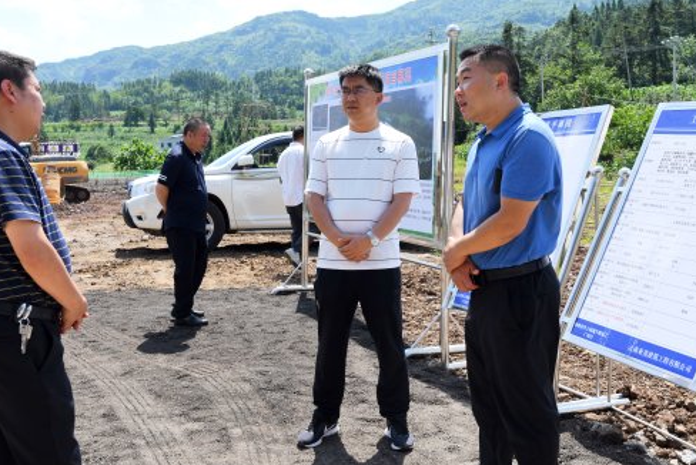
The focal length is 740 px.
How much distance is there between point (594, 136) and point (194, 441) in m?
2.86

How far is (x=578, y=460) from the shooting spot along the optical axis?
3.65m

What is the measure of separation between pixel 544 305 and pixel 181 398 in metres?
2.82

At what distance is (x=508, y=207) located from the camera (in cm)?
265

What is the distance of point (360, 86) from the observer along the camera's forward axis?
3.72m

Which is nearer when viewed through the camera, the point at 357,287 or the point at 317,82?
the point at 357,287

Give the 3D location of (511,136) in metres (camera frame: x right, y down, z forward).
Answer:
(0.60, -0.35, 2.71)

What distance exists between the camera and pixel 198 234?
22.1 feet

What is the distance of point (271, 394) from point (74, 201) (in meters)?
21.0

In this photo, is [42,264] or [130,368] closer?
[42,264]

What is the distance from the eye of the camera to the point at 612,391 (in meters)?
4.64

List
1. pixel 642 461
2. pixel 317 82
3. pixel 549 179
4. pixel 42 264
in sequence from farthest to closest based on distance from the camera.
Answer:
pixel 317 82
pixel 642 461
pixel 549 179
pixel 42 264

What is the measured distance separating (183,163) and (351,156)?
3.10 metres

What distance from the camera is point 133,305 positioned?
26.0ft

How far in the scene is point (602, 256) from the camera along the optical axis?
13.0 ft

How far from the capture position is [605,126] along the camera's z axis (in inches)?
166

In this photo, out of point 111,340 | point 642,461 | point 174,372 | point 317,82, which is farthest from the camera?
point 317,82

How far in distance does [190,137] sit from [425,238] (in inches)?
92.0

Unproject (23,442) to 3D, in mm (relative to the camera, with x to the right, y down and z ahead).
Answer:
(-1005, 651, 2316)

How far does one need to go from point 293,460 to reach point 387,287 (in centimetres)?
100

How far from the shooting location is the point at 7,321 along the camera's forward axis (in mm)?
2284

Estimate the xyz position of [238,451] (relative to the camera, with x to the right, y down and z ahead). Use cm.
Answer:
(-57, 115, 391)

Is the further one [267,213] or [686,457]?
[267,213]
